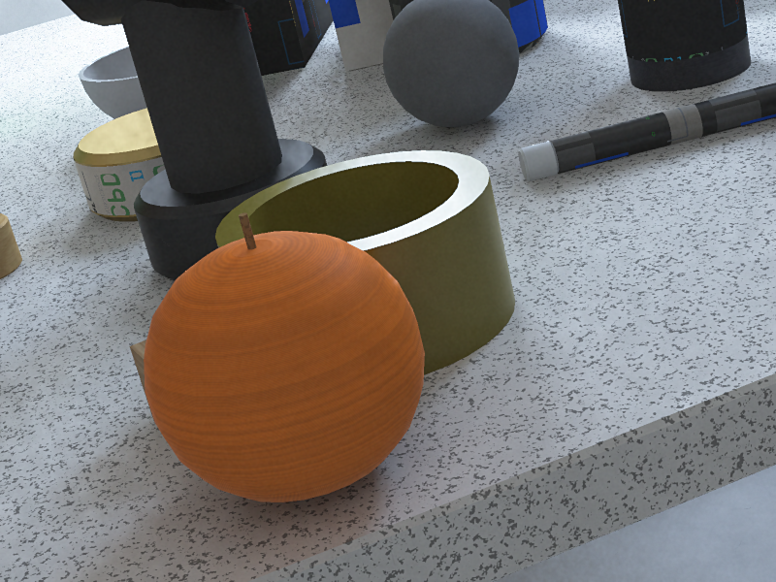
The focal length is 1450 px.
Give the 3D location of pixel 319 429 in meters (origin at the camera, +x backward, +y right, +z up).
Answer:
(-0.384, -0.018, -0.037)

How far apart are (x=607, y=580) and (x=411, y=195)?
1.10m

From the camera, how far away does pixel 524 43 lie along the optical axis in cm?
81.1

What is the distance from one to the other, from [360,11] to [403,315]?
0.48 meters

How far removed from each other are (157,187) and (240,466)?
25.0 cm

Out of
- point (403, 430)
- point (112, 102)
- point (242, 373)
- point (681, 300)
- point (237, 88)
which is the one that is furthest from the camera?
point (112, 102)

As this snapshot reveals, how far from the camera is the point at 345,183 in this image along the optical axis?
1.771 feet

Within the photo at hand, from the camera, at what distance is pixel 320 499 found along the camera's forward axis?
42.0 centimetres

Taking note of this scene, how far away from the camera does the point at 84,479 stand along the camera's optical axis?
463 mm

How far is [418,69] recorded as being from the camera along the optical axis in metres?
0.68

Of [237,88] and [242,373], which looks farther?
[237,88]

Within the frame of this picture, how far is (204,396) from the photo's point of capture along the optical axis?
385 mm

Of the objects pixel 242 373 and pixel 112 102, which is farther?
pixel 112 102

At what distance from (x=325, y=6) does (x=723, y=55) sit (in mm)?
371

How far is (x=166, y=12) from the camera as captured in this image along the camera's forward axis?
1.852ft

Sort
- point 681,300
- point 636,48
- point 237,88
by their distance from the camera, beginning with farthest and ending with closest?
1. point 636,48
2. point 237,88
3. point 681,300

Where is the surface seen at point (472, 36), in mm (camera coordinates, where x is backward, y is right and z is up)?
(-678, 40, 119)

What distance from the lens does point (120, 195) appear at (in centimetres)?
68.7

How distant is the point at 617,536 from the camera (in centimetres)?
162.7

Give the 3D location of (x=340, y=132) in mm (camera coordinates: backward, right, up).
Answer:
(-756, -24, 83)

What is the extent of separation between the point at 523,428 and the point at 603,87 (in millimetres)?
333

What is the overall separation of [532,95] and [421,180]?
0.23 metres

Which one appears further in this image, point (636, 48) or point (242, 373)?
point (636, 48)
